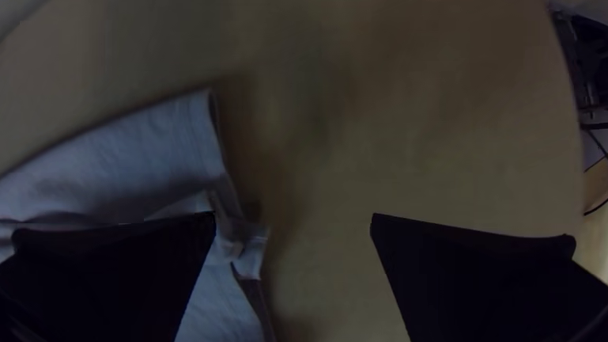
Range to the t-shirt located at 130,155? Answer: Approx. 14.5 cm.
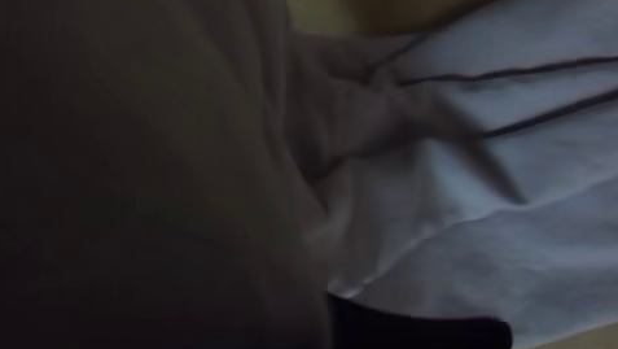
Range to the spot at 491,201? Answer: Approx. 24.0 cm.
